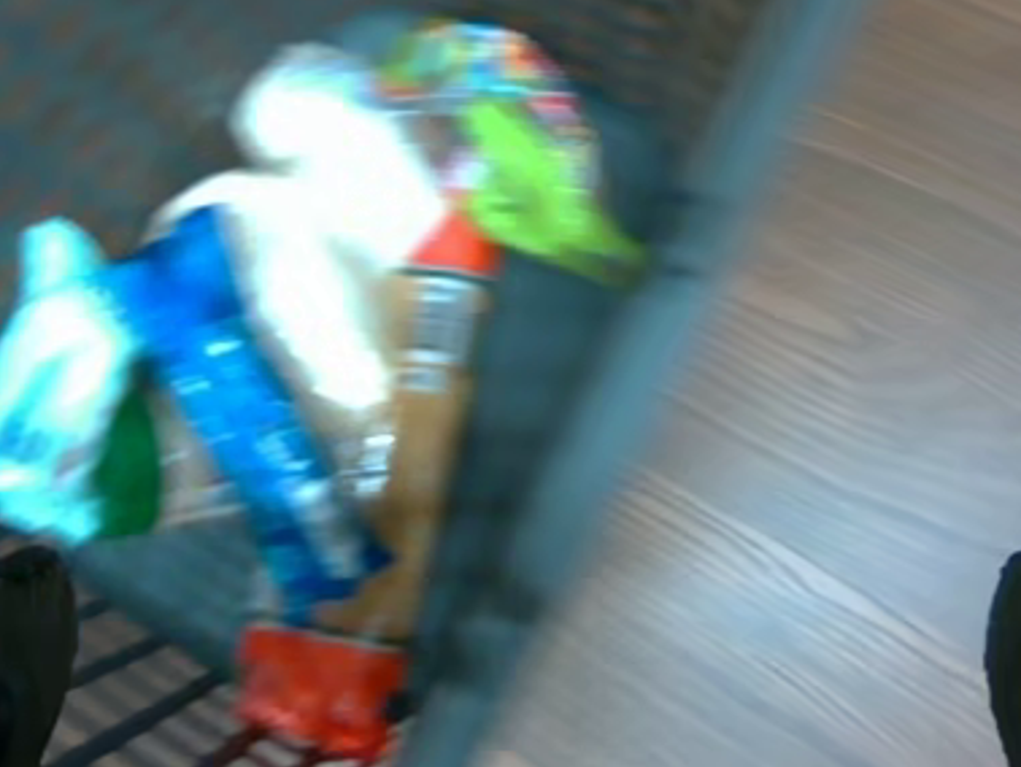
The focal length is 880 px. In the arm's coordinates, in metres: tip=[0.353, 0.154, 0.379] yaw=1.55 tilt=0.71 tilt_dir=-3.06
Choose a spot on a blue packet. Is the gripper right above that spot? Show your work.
Blue packet: at (171, 282)
Spot straight below the gripper: (553, 555)
Offset right in the picture ≈ -0.171 m
Offset up in the picture ≈ 0.104 m
Picture right, in the arm's axes = (cos(yaw), sin(yaw)) = (cos(1.55), sin(1.55)) = (0.021, 1.000)
Picture up, in the arm's axes = (-sin(yaw), cos(yaw)) = (-1.000, 0.021)
Move = offset right × picture right + offset up × picture up = -0.171 × (0.021, 1.000) + 0.104 × (-1.000, 0.021) = (-0.108, -0.169) m
New position = tip + move = (0.353, 0.154) + (-0.108, -0.169) = (0.245, -0.015) m
Length of the move = √((-0.108)² + (-0.169)²) = 0.201 m
Lined up (within 0.02 m)? 0.201 ≥ 0.02, so no
